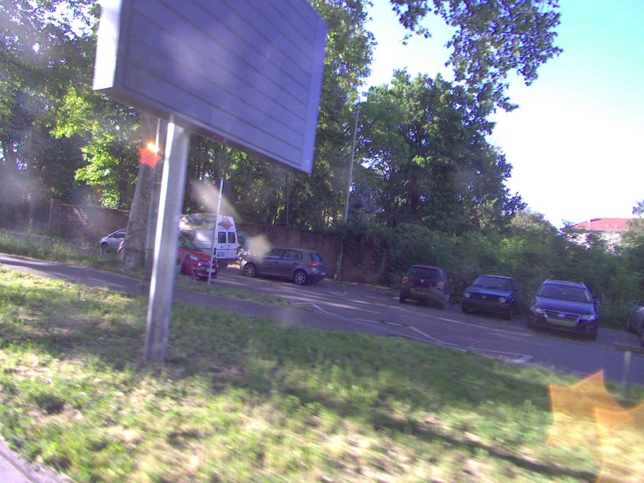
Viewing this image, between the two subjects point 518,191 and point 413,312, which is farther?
point 518,191

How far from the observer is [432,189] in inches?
1652

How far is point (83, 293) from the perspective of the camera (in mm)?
7181

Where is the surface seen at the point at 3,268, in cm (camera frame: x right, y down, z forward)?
(-701, 57, 841)

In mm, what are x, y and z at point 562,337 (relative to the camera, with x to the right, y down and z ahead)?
(6958, 2674, 11766)

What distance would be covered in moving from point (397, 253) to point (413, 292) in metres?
6.94

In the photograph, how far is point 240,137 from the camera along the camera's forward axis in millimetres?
4413

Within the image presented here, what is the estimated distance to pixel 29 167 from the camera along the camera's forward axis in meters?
44.3

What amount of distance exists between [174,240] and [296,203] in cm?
2875

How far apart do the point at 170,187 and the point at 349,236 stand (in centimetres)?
1673

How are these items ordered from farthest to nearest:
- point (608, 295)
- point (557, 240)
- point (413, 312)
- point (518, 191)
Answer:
1. point (518, 191)
2. point (557, 240)
3. point (608, 295)
4. point (413, 312)

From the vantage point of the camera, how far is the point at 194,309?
6988 mm

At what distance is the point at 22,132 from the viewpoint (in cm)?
4033

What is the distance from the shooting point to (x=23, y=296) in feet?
19.5

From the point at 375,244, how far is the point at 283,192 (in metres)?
15.9

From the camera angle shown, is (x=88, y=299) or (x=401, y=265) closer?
(x=88, y=299)

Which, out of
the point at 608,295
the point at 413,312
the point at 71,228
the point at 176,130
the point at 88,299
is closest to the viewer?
the point at 176,130

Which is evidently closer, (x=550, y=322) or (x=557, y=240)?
(x=550, y=322)

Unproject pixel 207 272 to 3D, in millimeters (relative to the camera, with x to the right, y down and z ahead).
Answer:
(-3781, 980, 12928)

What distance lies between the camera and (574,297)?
41.3 feet

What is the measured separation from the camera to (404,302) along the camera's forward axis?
15254 millimetres

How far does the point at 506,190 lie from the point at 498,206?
325 cm

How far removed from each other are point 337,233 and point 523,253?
30.9 ft
